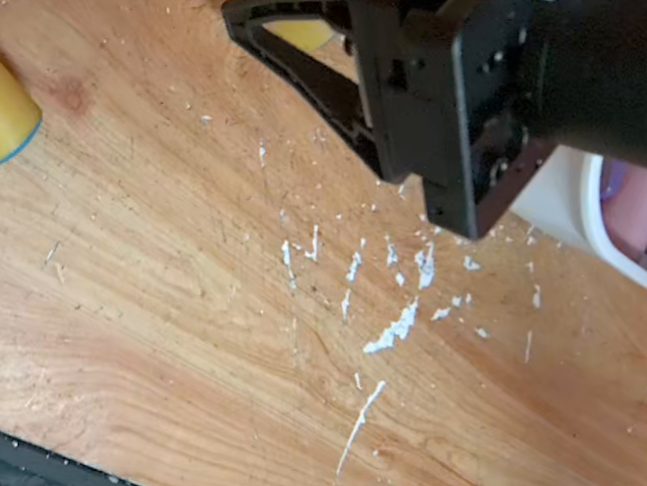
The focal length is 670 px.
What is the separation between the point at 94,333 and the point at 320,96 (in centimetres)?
12.5

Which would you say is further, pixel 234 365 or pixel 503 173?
pixel 234 365

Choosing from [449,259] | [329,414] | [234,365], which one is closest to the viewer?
[234,365]

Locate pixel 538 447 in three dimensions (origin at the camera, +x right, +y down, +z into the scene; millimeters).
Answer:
(116, 111, 488)

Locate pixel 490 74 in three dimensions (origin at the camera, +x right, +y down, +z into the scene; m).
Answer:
(0.036, -0.038, 0.175)

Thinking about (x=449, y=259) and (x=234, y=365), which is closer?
(x=234, y=365)

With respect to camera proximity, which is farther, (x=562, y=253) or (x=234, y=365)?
(x=562, y=253)

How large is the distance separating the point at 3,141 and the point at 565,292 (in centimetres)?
35.5

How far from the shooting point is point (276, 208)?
0.299 m

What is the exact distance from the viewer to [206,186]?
0.889 feet

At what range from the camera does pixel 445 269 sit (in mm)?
384

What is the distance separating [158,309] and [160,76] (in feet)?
0.293

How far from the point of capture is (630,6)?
173 millimetres

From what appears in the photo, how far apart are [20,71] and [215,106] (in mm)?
82

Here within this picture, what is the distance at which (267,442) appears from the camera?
0.336m

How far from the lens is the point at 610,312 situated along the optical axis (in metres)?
0.497

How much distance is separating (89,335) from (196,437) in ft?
0.251

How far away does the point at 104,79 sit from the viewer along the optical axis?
0.744 feet

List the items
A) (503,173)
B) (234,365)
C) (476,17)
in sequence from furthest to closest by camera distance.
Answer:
1. (234,365)
2. (503,173)
3. (476,17)

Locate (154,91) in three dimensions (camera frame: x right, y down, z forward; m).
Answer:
(-0.061, -0.052, 0.242)

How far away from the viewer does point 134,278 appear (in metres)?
0.261

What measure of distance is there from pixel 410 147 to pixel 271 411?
18.2cm

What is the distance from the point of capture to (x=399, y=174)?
0.612 ft
